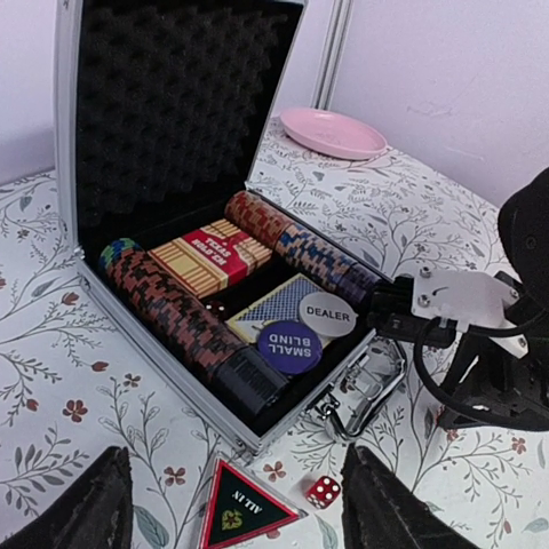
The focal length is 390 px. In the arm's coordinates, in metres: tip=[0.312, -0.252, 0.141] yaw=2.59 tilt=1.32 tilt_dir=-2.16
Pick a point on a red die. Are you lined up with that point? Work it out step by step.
Red die: at (323, 493)
Where the gripper would land if lowered straight down: (201, 546)
Offset right in the image ≈ 0.072 m
Offset up in the image ≈ 0.032 m
Image right, in the arm's axes = (cos(yaw), sin(yaw)) = (cos(2.59), sin(2.59)) = (-0.852, 0.524)
Image up, in the arm's axes = (-sin(yaw), cos(yaw)) = (-0.524, -0.852)
Move = offset right × image right + offset up × image up = 0.072 × (-0.852, 0.524) + 0.032 × (-0.524, -0.852) = (-0.078, 0.010) m
Target = tip + move = (0.312, -0.252) + (-0.078, 0.010) = (0.234, -0.242) m
Distance to move = √((-0.078)² + 0.010²) = 0.079 m
Lined up (within 0.02 m)? 0.079 ≥ 0.02, so no
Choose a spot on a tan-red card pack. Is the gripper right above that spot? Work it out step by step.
Tan-red card pack: at (212, 254)
Where the gripper would land if lowered straight down: (201, 546)
Offset right in the image ≈ -0.007 m (measured in the arm's xy plane; from this camera angle, the point appears right of the landing spot)
Offset up in the image ≈ 0.225 m
Image right, in the arm's axes = (cos(yaw), sin(yaw)) = (cos(2.59), sin(2.59)) = (-0.852, 0.524)
Image up, in the arm's axes = (-sin(yaw), cos(yaw)) = (-0.524, -0.852)
Move = offset right × image right + offset up × image up = -0.007 × (-0.852, 0.524) + 0.225 × (-0.524, -0.852) = (-0.112, -0.195) m
Target = tip + move = (0.312, -0.252) + (-0.112, -0.195) = (0.200, -0.447) m
Distance to move = √((-0.112)² + (-0.195)²) = 0.225 m
Lined up (within 0.02 m)? 0.225 ≥ 0.02, so no
